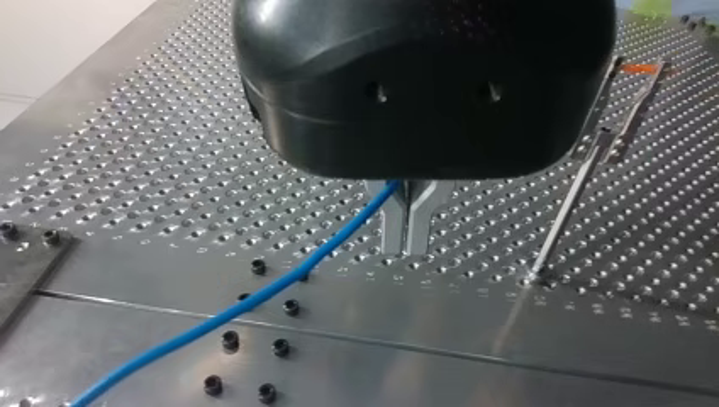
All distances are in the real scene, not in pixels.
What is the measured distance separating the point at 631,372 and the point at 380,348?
15.8 cm

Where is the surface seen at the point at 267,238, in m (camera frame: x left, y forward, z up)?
(0.073, 0.385, -0.014)

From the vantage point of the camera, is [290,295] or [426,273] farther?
[426,273]

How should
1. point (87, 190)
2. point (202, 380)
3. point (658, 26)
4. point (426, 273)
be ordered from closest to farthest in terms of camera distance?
1. point (202, 380)
2. point (426, 273)
3. point (87, 190)
4. point (658, 26)

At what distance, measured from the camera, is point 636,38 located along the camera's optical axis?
75.9 centimetres

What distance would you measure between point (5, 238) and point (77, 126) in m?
0.147

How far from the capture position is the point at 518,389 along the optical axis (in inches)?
12.06

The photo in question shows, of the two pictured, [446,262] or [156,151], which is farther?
[156,151]

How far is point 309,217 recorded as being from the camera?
400 mm

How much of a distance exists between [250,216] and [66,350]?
0.151 meters

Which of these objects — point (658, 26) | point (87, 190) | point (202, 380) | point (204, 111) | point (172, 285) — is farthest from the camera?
point (658, 26)

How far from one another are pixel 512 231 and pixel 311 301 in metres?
0.174

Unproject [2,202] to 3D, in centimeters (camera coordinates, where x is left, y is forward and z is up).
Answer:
(26.6, 37.9, 1.2)

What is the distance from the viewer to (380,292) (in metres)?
0.351

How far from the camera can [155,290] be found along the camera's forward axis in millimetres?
334

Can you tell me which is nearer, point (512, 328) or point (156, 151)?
point (512, 328)

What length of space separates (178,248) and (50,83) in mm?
1586

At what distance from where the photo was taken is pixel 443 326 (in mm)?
335

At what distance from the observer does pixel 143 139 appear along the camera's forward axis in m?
0.454

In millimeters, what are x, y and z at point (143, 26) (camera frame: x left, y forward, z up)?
(268, 625, 234)

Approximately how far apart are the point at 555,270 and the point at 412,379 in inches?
5.83

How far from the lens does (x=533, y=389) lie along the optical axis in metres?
0.307

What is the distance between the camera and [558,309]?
0.356m
